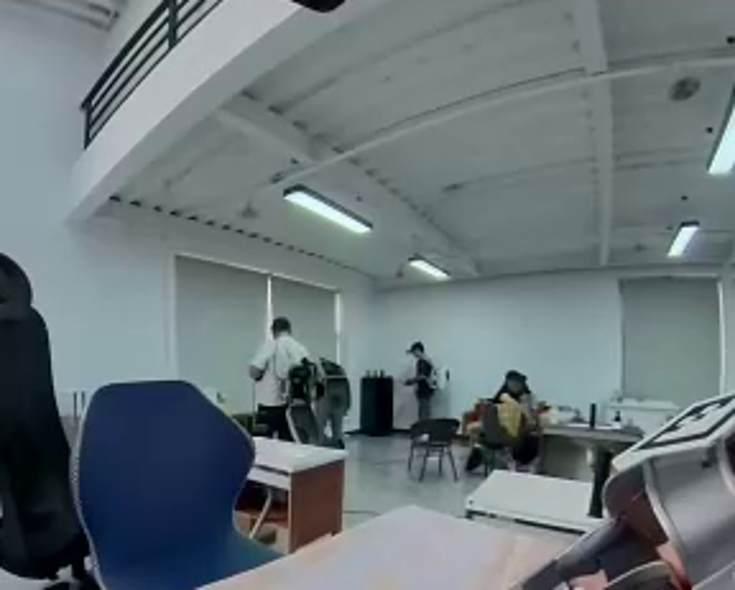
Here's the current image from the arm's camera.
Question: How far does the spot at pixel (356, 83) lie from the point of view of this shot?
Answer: 2.45 m

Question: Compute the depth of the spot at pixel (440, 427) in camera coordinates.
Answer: 4.02 m

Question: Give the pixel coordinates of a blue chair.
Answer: (149, 489)

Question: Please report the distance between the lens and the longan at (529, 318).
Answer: not in frame

